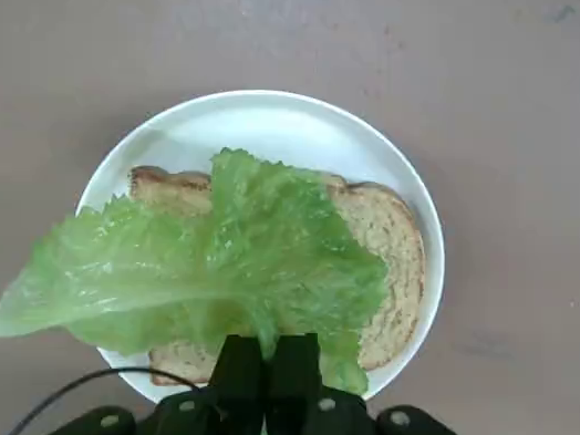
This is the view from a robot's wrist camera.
I want to know how far the green lettuce leaf at pixel (219, 268) is from the small white plate at pixel (275, 117).
86 millimeters
is the small white plate at pixel (275, 117) behind the green lettuce leaf at pixel (219, 268) depth-wise
Yes
In this picture, how far from the camera is pixel (435, 297)?
217 millimeters
Give me the depth of pixel (155, 325).
149 millimeters
Tell me the distance from the camera to pixel (483, 20).
197 millimeters
What's the distance to pixel (577, 262) from the camera position?
235 millimeters
